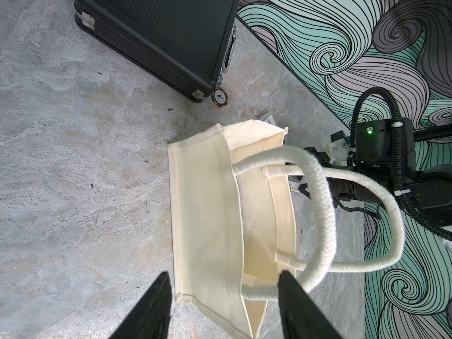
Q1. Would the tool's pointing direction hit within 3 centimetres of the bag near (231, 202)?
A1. No

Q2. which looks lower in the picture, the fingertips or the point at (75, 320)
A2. The point at (75, 320)

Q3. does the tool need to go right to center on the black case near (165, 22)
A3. No

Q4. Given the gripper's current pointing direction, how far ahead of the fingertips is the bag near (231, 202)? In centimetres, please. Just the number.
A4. 12.1

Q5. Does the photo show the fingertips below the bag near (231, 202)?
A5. Yes

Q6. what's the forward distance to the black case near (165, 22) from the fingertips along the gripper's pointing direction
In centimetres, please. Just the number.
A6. 30.4

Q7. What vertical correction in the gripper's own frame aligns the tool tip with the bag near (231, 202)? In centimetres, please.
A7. 5.2 down

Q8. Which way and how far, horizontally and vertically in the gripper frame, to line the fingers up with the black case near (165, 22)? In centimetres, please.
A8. 9.0 left, then 12.9 up

